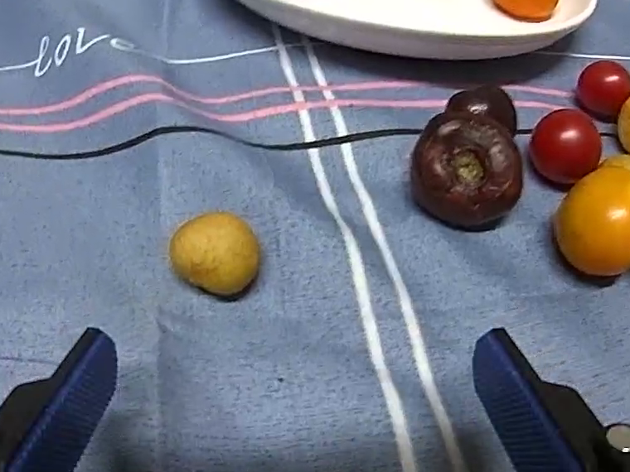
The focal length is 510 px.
To swap the places of the lone small yellow fruit seen at (213, 252) and the dark purple fruit seen at (466, 182), which way in the image must the dark purple fruit seen at (466, 182) move, right or left?

left

From the camera's view, which side of the lone small yellow fruit seen at (213, 252) faces away from the dark purple fruit seen at (466, 182), left or right, so a sideways reach there won't hit the dark purple fruit seen at (466, 182)?

left

